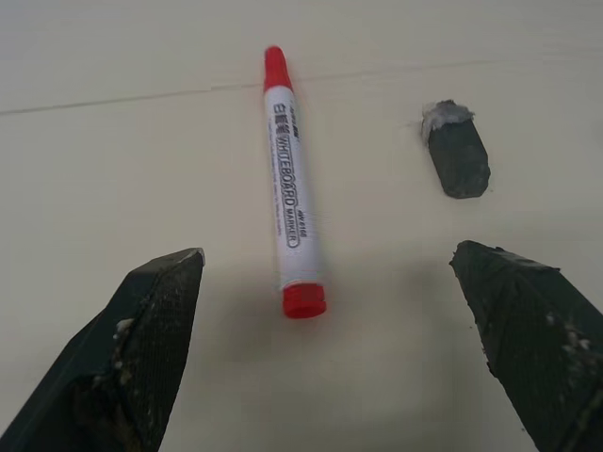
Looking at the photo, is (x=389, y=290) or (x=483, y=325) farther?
(x=389, y=290)

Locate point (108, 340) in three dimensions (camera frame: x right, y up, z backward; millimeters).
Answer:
(-31, -18, -60)

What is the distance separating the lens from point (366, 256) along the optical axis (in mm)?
135

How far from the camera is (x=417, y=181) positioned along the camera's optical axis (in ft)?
0.512

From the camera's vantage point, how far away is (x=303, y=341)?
0.117 meters

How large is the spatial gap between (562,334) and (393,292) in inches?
2.52

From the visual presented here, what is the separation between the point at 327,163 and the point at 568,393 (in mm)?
118

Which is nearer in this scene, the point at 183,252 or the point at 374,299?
the point at 183,252

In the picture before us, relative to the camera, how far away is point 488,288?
84mm

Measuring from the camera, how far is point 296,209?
0.454ft

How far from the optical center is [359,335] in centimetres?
11.6

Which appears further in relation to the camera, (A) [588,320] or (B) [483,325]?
(B) [483,325]

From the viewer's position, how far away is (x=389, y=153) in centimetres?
16.3

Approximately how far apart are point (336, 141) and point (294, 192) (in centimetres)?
4.0

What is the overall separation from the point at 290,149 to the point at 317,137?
2.0 centimetres

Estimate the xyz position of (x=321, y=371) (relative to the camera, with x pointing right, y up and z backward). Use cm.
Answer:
(0.6, -4.2, -10.9)

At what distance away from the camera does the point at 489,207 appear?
149mm

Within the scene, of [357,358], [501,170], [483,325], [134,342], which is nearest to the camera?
[134,342]

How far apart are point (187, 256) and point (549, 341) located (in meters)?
0.077

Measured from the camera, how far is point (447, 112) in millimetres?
159

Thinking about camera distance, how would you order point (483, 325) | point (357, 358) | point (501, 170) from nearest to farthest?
point (483, 325) < point (357, 358) < point (501, 170)

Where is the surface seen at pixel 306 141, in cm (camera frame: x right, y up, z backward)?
(0.2, 3.9, -16.7)
